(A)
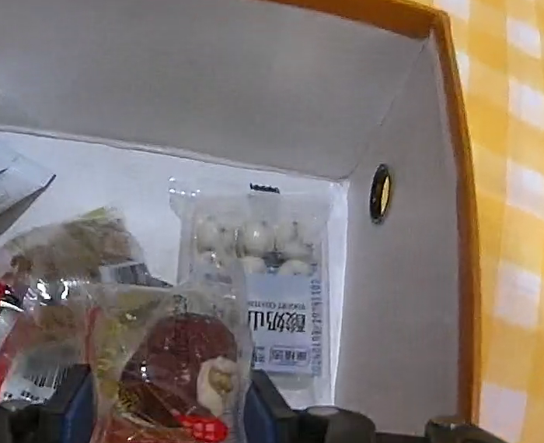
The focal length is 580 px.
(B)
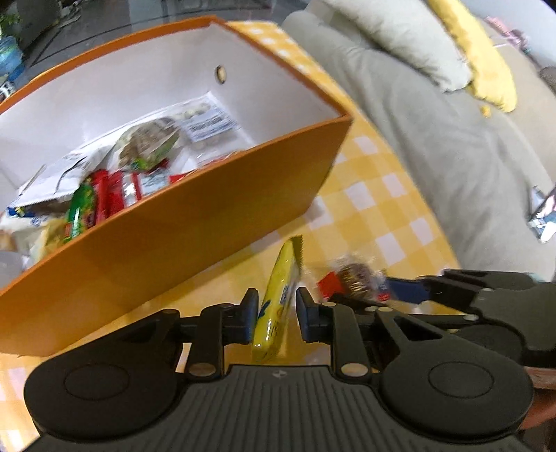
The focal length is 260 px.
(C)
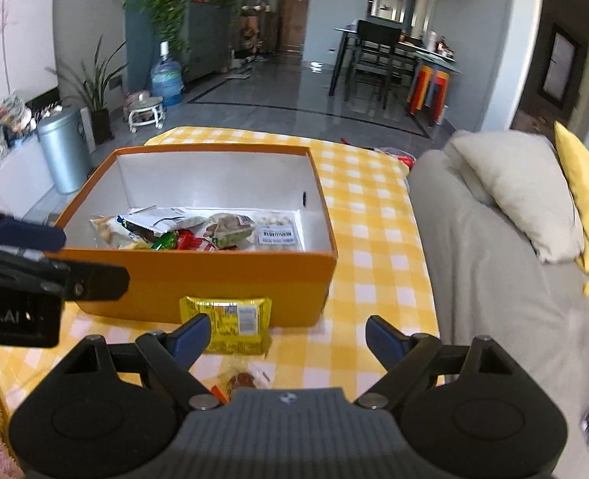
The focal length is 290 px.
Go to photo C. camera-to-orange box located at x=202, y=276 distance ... 9.5 inches
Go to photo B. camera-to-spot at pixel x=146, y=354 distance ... 2.4 inches
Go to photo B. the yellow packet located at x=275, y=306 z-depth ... 5.4 inches
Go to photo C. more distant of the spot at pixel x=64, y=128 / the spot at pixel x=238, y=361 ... the spot at pixel x=64, y=128
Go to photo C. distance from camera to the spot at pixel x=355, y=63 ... 95.9 inches
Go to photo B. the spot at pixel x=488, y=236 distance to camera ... 13.7 inches
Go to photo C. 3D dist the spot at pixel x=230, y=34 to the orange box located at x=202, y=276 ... 153.9 inches
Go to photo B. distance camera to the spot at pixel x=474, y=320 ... 4.1 inches
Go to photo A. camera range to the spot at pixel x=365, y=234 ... 9.5 inches
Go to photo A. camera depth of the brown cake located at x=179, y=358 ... 5.4 inches
